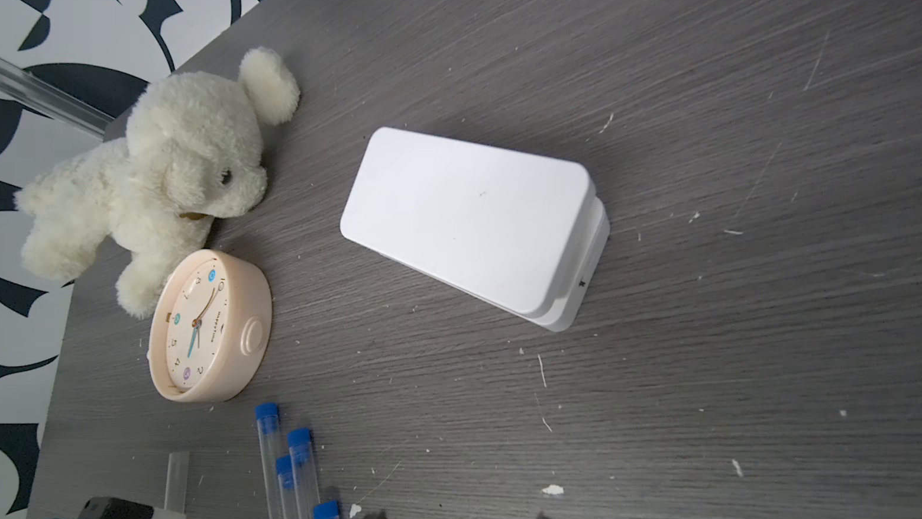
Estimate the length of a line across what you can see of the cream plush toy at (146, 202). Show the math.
True size ≈ 27.3 cm
Edge pixels: (53, 278), (295, 82)
Size in the image = √((295 - 53)² + (278 - 82)²) = 311 px
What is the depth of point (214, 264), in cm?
34.8
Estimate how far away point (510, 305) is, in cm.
17.8
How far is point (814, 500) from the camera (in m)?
0.15
